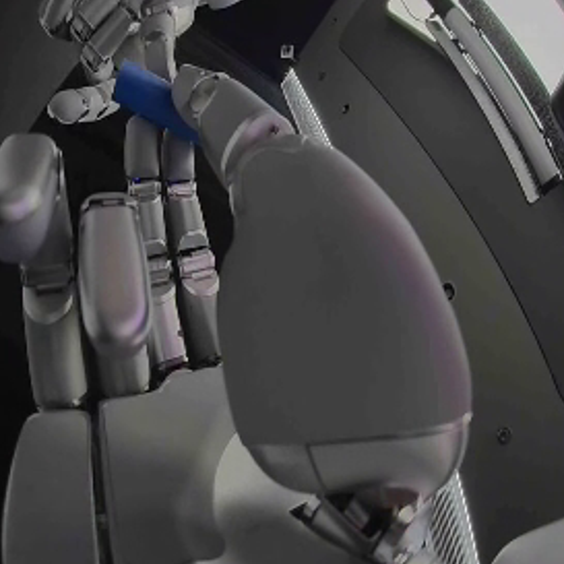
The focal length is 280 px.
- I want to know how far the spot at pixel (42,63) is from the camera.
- 0.28 m
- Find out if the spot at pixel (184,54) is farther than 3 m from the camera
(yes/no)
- no
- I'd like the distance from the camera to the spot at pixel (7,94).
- 0.21 m
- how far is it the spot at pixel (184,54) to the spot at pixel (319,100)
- 1.27 m
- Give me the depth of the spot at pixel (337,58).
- 2.06 m
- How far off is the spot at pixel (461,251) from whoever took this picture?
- 1.42 m
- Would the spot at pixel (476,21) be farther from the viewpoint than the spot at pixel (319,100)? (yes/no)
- no
